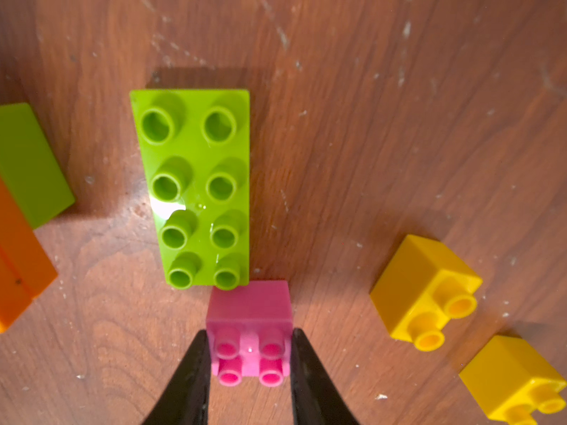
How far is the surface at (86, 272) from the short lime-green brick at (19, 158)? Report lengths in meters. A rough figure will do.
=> About 0.05 m
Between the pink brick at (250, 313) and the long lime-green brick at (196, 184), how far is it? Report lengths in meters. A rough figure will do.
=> About 0.05 m
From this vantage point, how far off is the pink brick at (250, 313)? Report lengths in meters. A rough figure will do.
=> About 0.09 m
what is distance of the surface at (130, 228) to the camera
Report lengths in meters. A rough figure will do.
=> About 0.08 m
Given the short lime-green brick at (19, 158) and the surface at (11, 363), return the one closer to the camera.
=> The short lime-green brick at (19, 158)
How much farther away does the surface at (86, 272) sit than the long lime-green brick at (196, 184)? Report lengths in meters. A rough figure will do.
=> About 0.02 m
